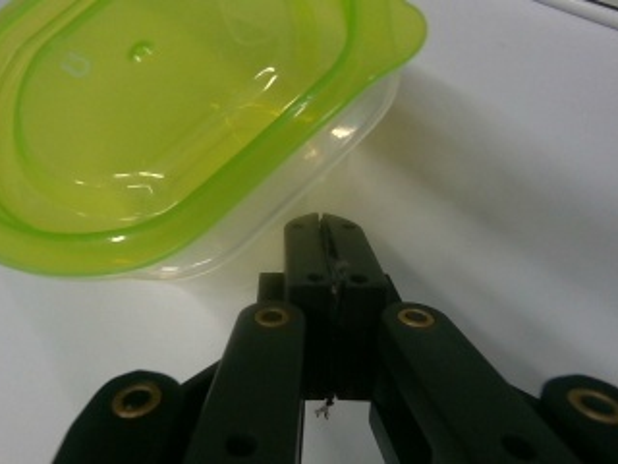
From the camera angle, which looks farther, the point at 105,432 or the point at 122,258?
the point at 122,258

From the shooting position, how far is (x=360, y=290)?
0.077m

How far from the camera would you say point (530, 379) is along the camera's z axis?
105mm

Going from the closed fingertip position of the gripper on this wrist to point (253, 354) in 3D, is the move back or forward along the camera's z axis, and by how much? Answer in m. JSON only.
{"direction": "back", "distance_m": 0.049}

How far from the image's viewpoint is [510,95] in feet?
0.458

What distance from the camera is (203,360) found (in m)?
0.112

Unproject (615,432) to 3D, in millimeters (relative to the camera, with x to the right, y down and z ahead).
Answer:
(38, 25, 55)

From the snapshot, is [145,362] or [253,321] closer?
[253,321]

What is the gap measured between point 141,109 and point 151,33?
0.132ft

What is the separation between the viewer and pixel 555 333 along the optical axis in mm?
109

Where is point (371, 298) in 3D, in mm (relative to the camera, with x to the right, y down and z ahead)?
(11, 12, 77)

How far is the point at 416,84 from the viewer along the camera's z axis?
148 millimetres

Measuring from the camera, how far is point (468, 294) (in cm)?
11.6

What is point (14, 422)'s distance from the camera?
0.402 feet

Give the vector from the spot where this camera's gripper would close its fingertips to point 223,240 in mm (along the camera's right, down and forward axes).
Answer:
(-26, -4, 11)

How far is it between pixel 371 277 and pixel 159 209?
8.3 centimetres

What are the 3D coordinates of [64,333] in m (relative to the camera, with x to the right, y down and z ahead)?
(-0.081, 0.034, 0.132)

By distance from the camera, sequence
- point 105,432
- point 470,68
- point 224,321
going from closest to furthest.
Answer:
point 105,432, point 224,321, point 470,68

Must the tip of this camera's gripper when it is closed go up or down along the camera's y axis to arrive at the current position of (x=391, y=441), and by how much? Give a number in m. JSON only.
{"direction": "down", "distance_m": 0.028}

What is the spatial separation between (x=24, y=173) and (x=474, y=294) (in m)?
0.168

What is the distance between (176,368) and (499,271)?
93 mm

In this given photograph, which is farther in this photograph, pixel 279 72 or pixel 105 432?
pixel 279 72

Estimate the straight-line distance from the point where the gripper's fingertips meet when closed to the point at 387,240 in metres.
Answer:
0.027

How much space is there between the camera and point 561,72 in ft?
0.459

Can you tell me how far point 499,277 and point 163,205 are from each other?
0.338 feet

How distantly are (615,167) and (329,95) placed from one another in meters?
0.085

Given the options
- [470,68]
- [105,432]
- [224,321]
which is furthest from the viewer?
[470,68]
